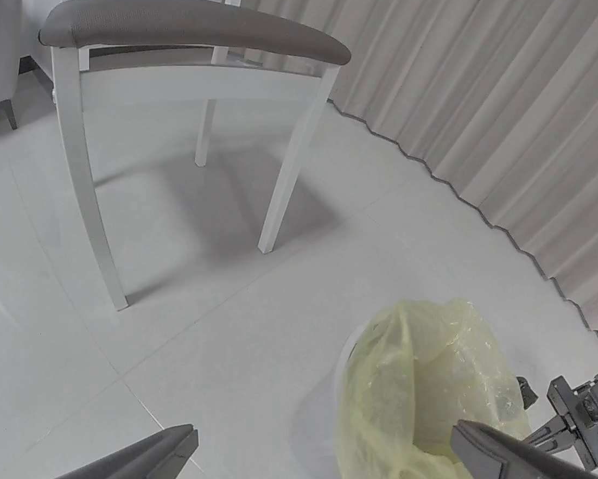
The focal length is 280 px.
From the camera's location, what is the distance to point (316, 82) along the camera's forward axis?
1.286 ft

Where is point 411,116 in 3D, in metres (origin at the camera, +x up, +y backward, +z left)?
(0.666, -1.382, -0.576)

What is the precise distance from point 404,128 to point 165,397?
1.56 m

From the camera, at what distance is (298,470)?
35.1cm

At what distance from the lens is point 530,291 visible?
0.98m

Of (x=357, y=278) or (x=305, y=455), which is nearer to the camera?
(x=305, y=455)

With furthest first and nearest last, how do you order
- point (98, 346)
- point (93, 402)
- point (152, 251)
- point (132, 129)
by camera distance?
point (132, 129) → point (152, 251) → point (98, 346) → point (93, 402)

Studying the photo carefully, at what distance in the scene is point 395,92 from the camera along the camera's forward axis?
4.324 ft

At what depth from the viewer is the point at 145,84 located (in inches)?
9.79

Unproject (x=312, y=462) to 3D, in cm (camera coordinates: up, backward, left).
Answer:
(-36.0, -36.6, -1.8)

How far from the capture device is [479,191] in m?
1.24

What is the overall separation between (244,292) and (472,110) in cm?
129.5

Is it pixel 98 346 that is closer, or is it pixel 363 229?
pixel 98 346

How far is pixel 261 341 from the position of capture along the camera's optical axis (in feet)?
1.64

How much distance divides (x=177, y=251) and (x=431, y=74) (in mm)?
1405

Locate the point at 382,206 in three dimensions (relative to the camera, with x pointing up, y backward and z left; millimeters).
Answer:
(123, -980, -296)

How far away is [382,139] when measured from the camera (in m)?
1.48

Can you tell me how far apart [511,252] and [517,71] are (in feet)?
2.76

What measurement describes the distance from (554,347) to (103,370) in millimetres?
1391

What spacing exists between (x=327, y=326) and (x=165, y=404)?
0.35 m

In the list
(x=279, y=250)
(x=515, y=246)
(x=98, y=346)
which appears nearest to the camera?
(x=98, y=346)

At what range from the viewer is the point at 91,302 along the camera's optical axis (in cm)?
44.6

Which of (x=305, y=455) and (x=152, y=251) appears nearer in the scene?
(x=305, y=455)
